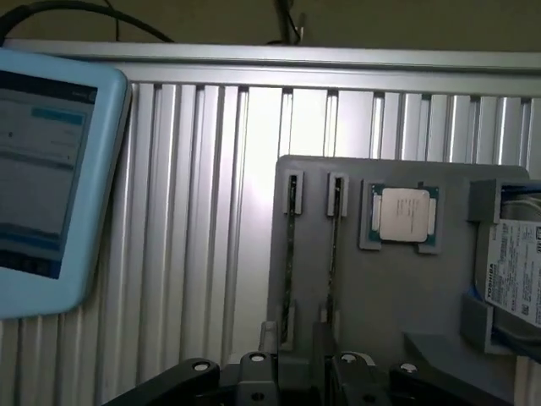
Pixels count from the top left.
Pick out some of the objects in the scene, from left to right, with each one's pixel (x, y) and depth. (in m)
light blue tablet device: [62, 121]; 0.278 m
gray plastic tray: [390, 293]; 0.278 m

